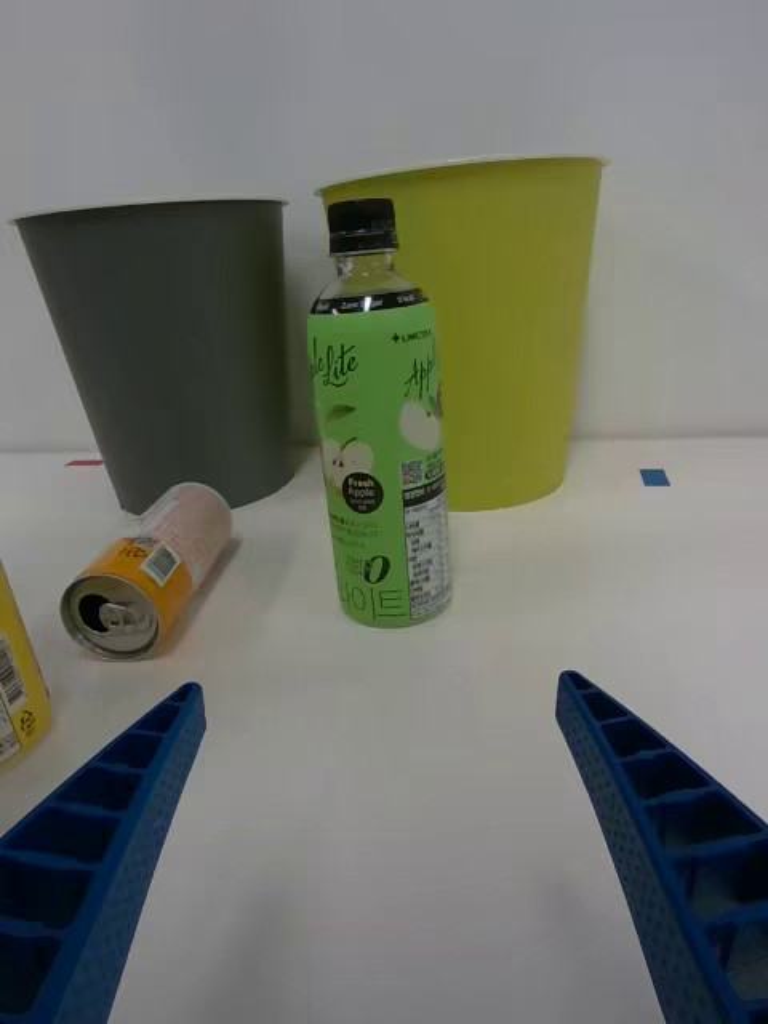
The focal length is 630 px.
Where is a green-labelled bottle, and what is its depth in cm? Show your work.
Location: (376, 434)
Edge pixels: (357, 198), (401, 627)
Size in the image = √((401 - 357)² + (627 - 198)²) = 431 px
Real size ≈ 20.7 cm
Distance = focal length × real size / size in the image = 630 × 20.7 / 431 = 30.3 cm
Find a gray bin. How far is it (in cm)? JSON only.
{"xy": [184, 346], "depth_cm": 44.7}
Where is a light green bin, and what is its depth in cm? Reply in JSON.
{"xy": [482, 328], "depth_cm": 40.7}
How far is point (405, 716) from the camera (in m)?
0.275
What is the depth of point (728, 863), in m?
0.093
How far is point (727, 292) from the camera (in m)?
0.529
